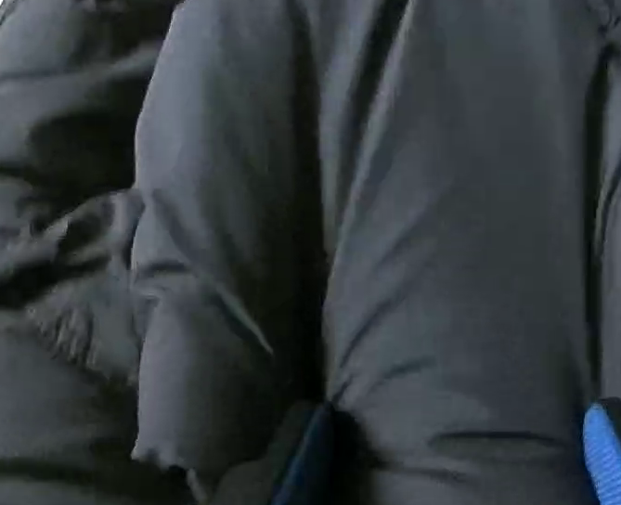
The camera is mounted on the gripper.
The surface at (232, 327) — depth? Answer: 11.8 cm
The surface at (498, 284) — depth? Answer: 11.3 cm
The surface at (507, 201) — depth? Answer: 12.2 cm
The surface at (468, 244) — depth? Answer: 11.8 cm
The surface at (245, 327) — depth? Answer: 11.9 cm
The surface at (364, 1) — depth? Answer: 15.1 cm
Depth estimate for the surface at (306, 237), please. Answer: 13.1 cm
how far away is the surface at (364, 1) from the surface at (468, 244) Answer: 8.0 cm
